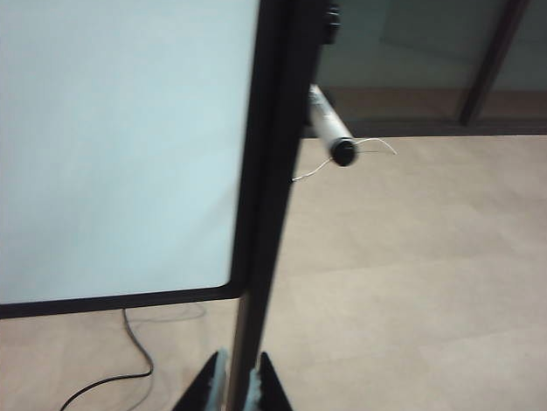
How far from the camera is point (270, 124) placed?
0.25m

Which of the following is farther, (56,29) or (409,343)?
(409,343)

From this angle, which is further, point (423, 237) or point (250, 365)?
point (423, 237)

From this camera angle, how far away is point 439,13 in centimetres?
182.3

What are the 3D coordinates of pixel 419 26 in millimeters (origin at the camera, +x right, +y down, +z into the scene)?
(680, -831, 1843)

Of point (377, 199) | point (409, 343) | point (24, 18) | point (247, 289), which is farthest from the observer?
point (377, 199)

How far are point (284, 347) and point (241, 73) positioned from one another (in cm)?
96.5

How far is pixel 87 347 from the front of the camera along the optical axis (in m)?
1.02

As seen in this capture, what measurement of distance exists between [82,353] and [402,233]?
115.3cm

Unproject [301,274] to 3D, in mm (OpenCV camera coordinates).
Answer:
(94, 226, 1307)

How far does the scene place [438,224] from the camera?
5.342 ft

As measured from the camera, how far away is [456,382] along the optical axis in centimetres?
106.4

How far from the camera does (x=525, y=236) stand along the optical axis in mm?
1634

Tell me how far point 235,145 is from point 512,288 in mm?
1450

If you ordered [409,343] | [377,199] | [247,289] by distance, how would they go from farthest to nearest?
[377,199]
[409,343]
[247,289]

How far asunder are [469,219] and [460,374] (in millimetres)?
783

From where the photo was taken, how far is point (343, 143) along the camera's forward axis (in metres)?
0.22

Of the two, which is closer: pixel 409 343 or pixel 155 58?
pixel 155 58

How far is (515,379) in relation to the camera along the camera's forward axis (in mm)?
1093

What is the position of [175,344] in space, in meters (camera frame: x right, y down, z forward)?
(-0.257, 0.362, 1.049)

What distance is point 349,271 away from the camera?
4.418ft

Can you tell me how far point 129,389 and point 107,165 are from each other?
2.832 feet

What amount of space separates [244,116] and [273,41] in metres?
0.05
